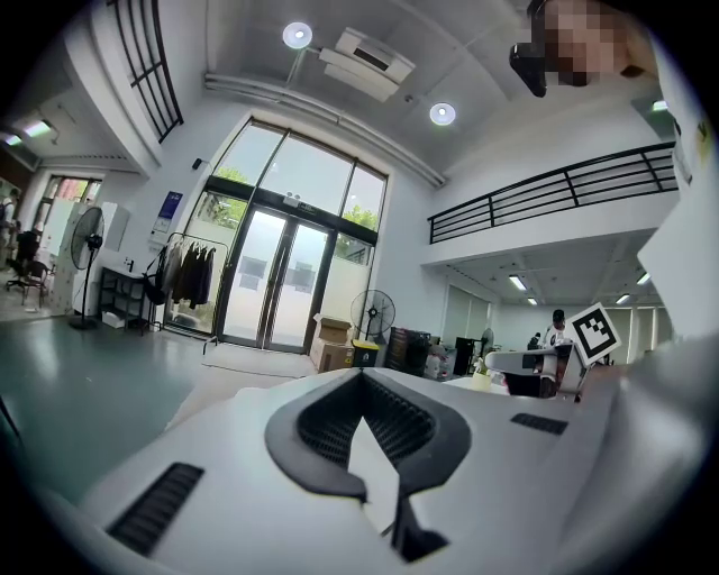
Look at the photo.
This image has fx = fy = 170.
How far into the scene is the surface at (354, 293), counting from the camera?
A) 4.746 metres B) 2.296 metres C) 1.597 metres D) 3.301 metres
D
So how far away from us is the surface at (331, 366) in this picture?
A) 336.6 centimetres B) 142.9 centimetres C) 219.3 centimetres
C
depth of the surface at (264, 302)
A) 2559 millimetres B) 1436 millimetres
A
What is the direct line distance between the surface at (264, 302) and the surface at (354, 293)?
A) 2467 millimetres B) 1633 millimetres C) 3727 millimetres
B
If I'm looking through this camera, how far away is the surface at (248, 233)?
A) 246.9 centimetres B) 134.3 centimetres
A
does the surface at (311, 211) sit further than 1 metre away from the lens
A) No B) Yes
B
